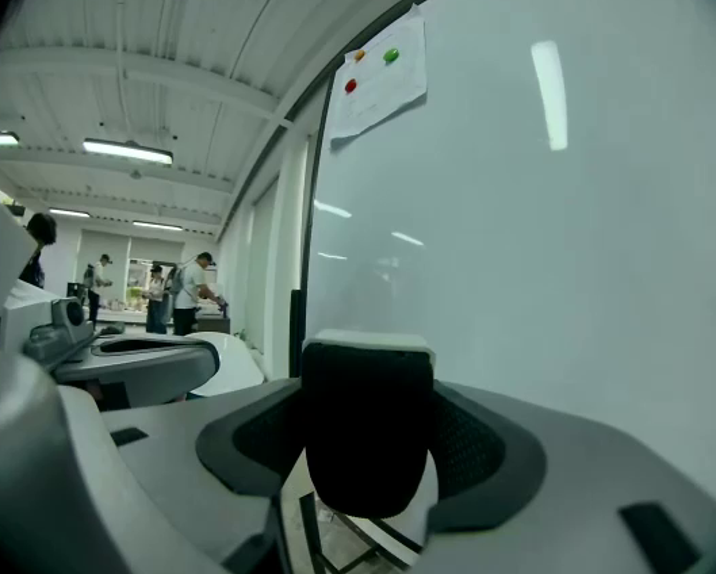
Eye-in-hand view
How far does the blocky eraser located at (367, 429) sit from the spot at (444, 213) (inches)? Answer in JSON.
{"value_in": 6.9}
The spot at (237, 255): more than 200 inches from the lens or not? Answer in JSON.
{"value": false}
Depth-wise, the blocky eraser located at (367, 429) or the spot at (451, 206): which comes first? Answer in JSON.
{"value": "blocky eraser located at (367, 429)"}
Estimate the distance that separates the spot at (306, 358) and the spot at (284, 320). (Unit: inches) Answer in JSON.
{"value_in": 65.0}
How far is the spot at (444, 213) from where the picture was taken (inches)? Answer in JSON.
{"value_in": 6.7}
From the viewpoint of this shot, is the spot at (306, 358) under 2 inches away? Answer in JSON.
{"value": false}
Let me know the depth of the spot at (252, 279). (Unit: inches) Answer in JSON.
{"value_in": 106.2}
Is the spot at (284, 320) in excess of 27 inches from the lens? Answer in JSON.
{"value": true}
